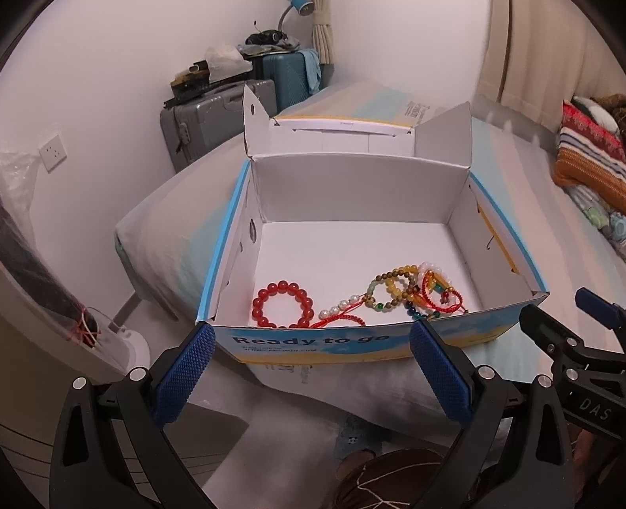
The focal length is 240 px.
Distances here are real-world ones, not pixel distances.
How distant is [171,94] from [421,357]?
3.584 ft

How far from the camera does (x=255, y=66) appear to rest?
2.726 feet

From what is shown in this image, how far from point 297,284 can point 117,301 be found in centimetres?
96.3

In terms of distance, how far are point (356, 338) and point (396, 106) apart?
111.2 centimetres

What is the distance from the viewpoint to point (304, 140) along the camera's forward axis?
504 mm

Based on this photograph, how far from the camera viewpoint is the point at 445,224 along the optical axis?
0.394 meters

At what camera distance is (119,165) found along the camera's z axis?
0.628 m

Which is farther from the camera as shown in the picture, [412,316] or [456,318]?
[412,316]

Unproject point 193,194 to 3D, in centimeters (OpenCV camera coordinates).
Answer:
(-24.1, -12.3, 43.9)

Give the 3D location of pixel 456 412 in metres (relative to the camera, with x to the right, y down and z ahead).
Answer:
(0.048, 0.052, 0.057)

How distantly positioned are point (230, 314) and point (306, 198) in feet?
0.685

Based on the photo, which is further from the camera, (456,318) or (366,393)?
(366,393)

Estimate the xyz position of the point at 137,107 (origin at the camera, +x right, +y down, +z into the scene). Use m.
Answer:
(-0.636, -0.540, 0.589)

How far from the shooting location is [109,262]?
2.325 feet

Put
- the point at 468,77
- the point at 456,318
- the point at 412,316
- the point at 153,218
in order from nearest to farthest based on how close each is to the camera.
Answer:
the point at 456,318 → the point at 412,316 → the point at 153,218 → the point at 468,77

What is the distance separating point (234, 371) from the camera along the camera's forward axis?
2.385ft

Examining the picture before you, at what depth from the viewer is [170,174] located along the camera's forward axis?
34.07 inches

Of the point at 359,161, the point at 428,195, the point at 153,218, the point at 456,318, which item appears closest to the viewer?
the point at 456,318

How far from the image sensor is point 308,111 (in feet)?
2.547

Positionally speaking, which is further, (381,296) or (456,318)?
(381,296)

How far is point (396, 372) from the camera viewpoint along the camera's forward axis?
25.5 cm

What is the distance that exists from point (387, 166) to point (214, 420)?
0.649 metres

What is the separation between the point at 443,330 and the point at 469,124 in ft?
1.076
